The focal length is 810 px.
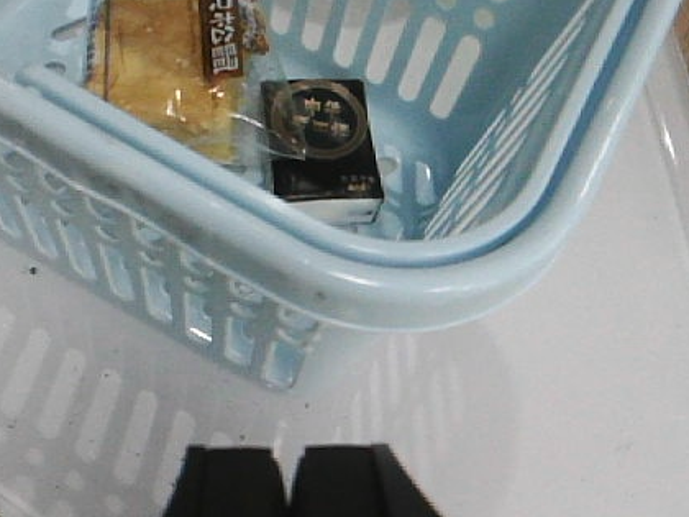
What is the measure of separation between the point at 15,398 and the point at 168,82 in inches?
6.23

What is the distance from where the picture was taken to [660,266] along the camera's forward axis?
17.35 inches

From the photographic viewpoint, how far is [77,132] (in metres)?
0.195

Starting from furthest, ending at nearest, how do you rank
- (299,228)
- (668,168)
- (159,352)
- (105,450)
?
(668,168), (159,352), (105,450), (299,228)

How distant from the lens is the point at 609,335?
41.5 cm

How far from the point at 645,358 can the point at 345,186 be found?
17.1 centimetres

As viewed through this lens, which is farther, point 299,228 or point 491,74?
point 491,74

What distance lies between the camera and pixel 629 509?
373 mm

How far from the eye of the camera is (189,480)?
0.332ft

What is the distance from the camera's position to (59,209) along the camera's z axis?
29.1 centimetres

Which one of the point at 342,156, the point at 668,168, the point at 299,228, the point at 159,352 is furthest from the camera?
the point at 668,168

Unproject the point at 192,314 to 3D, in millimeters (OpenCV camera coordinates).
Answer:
(-62, 23, 324)

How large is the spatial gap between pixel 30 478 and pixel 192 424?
0.234 feet

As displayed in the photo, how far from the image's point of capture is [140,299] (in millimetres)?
336

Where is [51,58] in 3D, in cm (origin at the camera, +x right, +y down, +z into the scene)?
(-15.5, -10.6, 42.1)

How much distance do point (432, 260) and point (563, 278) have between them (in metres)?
0.247

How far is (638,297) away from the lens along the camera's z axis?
42.9 centimetres

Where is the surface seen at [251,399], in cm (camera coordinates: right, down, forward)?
(-4.2, 6.4, 36.2)

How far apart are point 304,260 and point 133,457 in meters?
0.191

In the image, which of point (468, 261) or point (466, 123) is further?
point (466, 123)

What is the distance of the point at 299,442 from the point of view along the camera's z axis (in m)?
0.358

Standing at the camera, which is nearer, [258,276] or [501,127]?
[258,276]
